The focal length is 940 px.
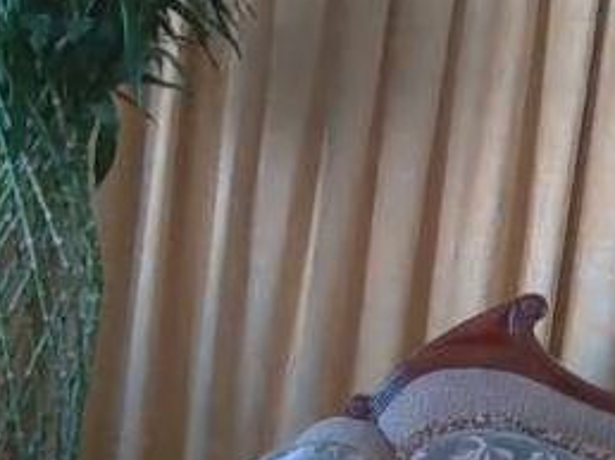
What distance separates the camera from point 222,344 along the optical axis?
2.57 m

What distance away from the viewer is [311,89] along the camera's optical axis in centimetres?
252.3

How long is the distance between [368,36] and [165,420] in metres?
1.18

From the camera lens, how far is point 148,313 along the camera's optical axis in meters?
2.61

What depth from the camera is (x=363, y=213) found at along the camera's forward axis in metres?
2.51

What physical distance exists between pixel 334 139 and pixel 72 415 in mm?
991

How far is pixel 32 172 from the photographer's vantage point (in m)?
1.92

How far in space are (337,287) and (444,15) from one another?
2.517ft

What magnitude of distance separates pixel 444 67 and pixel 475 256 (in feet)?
1.63

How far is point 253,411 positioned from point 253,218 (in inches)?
20.84

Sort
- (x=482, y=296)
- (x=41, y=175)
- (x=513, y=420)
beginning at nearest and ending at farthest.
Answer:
(x=513, y=420) → (x=41, y=175) → (x=482, y=296)

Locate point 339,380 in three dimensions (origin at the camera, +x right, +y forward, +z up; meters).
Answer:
(0.089, 2.529, -0.408)

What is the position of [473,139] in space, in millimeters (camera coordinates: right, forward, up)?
(432, 2427, 234)

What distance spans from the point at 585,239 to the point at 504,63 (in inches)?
19.60

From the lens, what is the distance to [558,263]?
2364 mm

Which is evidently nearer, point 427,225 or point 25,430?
point 25,430

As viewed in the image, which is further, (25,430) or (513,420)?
(25,430)

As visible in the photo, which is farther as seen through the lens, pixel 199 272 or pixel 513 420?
pixel 199 272

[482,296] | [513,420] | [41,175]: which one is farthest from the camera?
[482,296]

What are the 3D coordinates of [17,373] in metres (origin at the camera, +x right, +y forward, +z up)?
(-0.609, 2.018, -0.304)

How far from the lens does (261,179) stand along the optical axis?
2.56m

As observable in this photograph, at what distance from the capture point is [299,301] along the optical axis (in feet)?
8.41

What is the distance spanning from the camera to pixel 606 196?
2.33 metres
